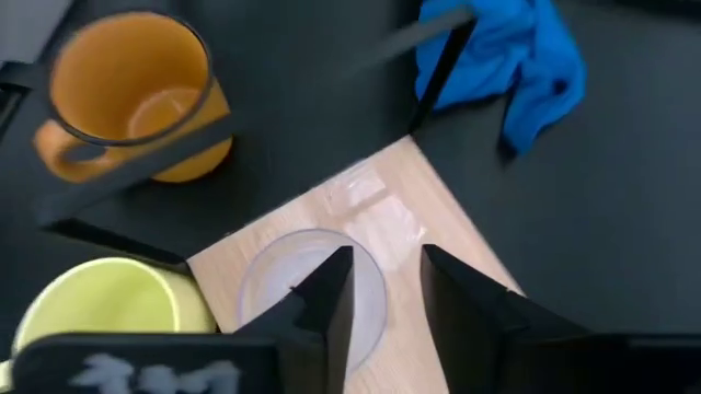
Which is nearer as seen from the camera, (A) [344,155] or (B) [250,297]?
(B) [250,297]

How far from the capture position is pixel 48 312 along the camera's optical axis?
200 mm

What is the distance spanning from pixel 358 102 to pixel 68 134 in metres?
0.233

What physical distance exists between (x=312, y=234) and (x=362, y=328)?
0.075m

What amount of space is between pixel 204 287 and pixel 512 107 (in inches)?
12.12

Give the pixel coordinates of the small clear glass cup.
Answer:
(370, 299)

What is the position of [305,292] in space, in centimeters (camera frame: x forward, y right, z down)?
(7.3, -1.0, 2.0)

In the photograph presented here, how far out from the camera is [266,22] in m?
0.375

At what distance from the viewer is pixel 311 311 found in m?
0.065

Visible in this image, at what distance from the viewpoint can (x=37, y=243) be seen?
29.6 centimetres

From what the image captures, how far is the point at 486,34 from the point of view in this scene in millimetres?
346

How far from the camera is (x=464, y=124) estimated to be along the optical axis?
13.79 inches

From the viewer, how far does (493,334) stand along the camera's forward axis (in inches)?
2.44

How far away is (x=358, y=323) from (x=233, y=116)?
0.549 ft

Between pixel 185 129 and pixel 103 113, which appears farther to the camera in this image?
pixel 103 113

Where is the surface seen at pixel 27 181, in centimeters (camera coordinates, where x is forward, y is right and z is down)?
(31.0, -28.4, -1.4)

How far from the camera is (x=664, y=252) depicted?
321mm

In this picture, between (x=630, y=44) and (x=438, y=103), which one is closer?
(x=438, y=103)
